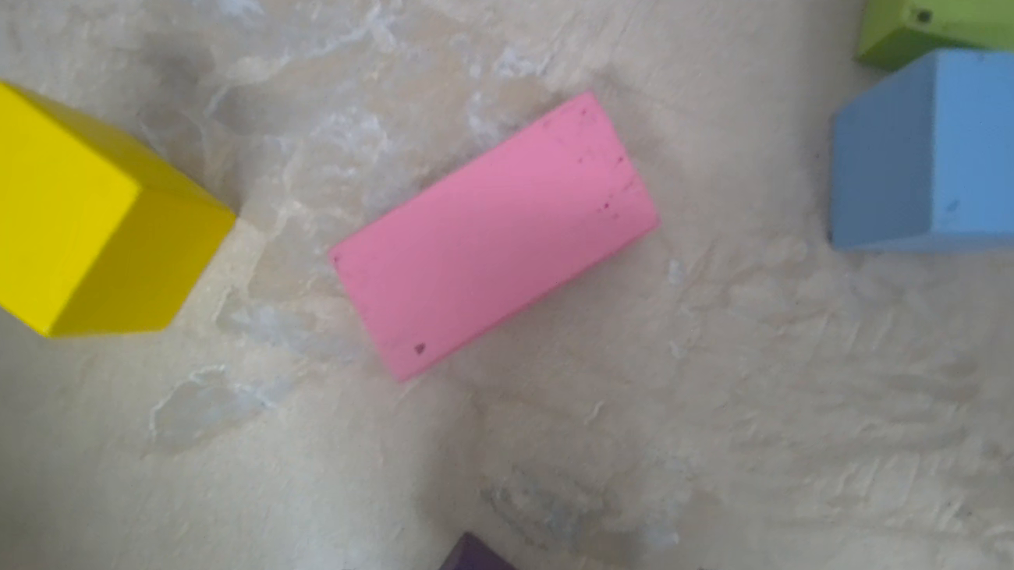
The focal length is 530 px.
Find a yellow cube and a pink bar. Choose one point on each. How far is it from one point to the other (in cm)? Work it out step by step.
Yellow cube: pixel (54, 214), depth ~ 8.8 cm
Pink bar: pixel (548, 204), depth ~ 10.4 cm
Gap in the image plane ~ 8.4 cm
Depth gap = 10.4 - 8.8 = 1.6 cm
Straight-line distance = sqrt(gap in the image plane**2 + depth gap**2) = sqrt(8.4**2 + 1.6**2) = 8.6 cm
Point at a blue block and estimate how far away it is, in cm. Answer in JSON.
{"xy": [969, 149], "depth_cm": 9.1}
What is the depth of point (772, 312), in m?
0.121
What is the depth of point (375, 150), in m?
0.119
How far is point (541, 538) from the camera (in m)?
0.120
